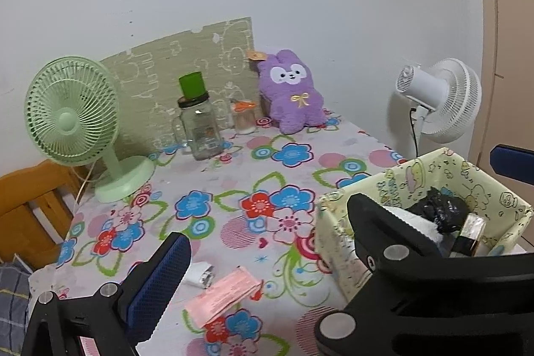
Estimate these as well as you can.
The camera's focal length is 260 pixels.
Operator: Interpolating halfway from the mint-green desk fan toward the purple plush rabbit, is the new point to the right or left of where you started?
Robot: right
Operator: Moving straight at a fixed speed, which of the mint-green desk fan or the purple plush rabbit would take the camera fewer seconds to touch?
Robot: the mint-green desk fan
Operator: To crop the purple plush rabbit out of this picture while leaving the mint-green desk fan in, which edge, left or right, should the crop come from?
Robot: right
Operator: Sorting items by how far they are from the camera, closest first, does the purple plush rabbit come after the mint-green desk fan?
Robot: yes
